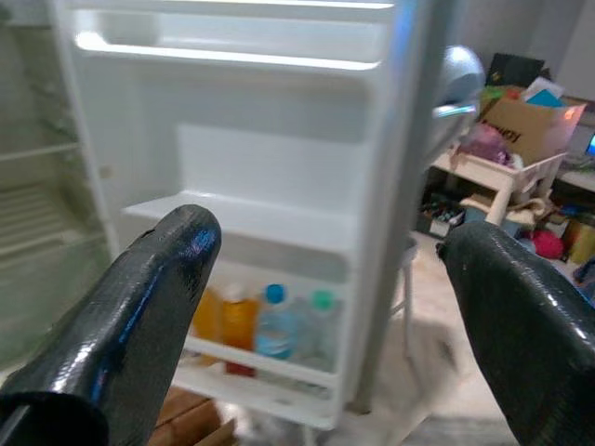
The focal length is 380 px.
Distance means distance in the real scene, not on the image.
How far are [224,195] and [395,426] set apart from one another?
2.422 ft

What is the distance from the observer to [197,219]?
9.5 cm

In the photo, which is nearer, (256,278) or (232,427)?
(256,278)

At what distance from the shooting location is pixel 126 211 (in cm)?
50.1

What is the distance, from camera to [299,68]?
0.356 meters

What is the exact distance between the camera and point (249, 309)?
56.4 centimetres

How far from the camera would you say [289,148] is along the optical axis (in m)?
0.455

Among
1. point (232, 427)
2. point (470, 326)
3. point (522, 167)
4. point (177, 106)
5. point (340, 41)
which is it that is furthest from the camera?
point (522, 167)

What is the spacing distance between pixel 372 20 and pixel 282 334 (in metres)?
0.419

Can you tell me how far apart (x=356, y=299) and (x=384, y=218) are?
0.103 meters

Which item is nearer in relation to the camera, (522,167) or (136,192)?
(136,192)

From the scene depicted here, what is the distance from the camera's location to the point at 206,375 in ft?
2.052

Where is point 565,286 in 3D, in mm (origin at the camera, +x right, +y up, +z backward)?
(50, -13, -69)

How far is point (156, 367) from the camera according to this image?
0.069 meters

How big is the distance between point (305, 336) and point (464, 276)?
49.0 cm

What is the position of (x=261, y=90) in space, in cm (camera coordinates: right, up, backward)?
(-4.0, 14.4, -42.5)

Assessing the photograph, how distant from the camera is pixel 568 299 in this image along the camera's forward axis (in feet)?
0.215

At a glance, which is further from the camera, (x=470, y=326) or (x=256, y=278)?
(x=256, y=278)

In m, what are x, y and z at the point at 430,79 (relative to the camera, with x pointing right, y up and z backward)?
(0.137, 0.143, -0.387)

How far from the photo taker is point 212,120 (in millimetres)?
469

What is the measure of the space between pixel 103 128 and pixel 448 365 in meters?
1.036

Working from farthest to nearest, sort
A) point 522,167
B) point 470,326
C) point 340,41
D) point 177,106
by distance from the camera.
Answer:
point 522,167 → point 177,106 → point 340,41 → point 470,326

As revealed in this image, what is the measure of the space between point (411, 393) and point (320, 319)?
0.600 meters
